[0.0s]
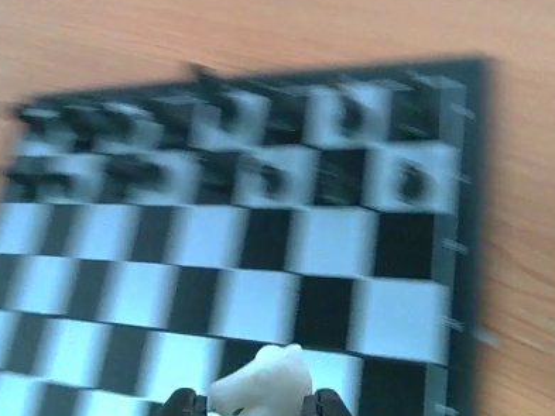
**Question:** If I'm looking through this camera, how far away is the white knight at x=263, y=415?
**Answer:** 9.3 centimetres.

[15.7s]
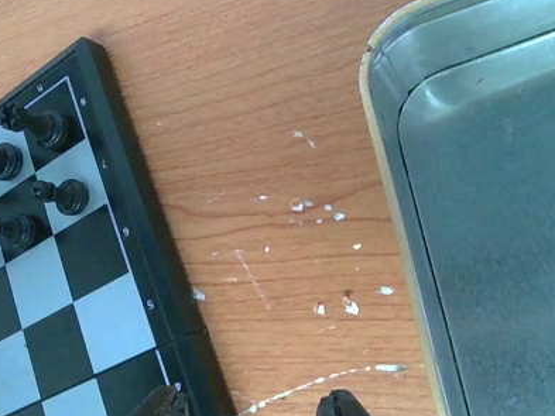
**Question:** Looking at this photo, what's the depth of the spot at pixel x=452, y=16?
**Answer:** 15.4 centimetres.

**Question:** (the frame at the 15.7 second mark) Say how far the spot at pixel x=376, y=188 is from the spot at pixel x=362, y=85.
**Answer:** 6.1 centimetres.

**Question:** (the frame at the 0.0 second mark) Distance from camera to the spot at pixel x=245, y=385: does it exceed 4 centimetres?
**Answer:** Yes.

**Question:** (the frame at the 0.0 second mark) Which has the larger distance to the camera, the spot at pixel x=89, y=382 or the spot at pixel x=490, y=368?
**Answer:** The spot at pixel x=89, y=382.

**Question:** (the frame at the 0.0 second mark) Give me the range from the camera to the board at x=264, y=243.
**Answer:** 25.8 centimetres.

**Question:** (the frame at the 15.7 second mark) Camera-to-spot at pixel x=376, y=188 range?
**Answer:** 20.0 centimetres.

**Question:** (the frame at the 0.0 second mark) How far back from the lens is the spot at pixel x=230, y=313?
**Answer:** 25.0 centimetres.

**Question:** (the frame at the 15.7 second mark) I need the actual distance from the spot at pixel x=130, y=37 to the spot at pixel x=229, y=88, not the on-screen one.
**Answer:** 6.0 centimetres.

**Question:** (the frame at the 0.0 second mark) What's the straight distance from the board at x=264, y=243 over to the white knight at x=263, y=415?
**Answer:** 16.6 centimetres.

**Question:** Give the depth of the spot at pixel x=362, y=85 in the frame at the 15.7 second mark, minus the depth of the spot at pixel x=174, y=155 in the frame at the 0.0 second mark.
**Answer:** -14.9 centimetres.

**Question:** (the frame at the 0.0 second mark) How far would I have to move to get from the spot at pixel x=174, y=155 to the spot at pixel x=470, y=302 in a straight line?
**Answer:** 16.5 centimetres.

